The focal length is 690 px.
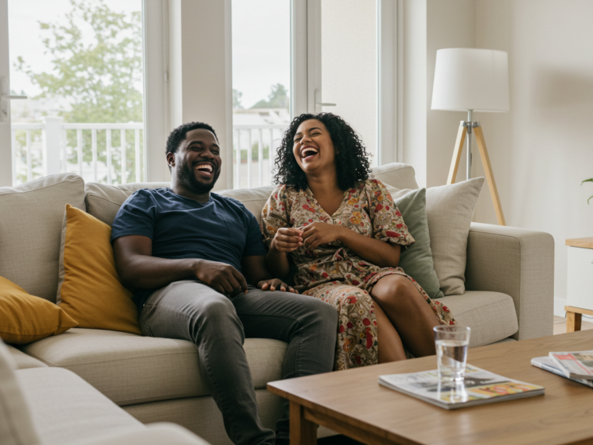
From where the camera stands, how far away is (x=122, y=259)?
7.06 ft

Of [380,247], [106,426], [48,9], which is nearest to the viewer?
[106,426]

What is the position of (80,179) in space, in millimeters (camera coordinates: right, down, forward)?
(-749, -149, 2413)

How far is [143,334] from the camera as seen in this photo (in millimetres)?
2096

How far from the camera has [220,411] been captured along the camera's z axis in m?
1.83

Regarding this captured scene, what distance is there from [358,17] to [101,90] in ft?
5.61

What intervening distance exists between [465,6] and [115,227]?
3126 millimetres

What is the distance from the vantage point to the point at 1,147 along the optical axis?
3089 millimetres

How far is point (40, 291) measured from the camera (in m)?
2.22

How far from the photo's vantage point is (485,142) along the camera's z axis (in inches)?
174

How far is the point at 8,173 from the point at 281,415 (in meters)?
1.86

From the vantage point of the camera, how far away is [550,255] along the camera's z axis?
2543mm

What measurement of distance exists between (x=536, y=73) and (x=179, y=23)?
2.16 meters

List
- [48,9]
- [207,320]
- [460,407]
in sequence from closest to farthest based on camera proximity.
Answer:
1. [460,407]
2. [207,320]
3. [48,9]

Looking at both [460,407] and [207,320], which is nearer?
[460,407]

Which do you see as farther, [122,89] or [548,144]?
[548,144]

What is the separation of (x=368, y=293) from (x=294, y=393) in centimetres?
89

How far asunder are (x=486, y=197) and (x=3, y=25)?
3.00 m

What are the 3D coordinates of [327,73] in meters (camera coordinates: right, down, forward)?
(0.19, -0.89, 4.14)

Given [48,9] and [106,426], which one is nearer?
[106,426]

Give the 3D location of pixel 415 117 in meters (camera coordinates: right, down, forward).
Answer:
(0.76, -0.67, 4.39)

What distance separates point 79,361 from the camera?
1.75 metres

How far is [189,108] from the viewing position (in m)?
3.42
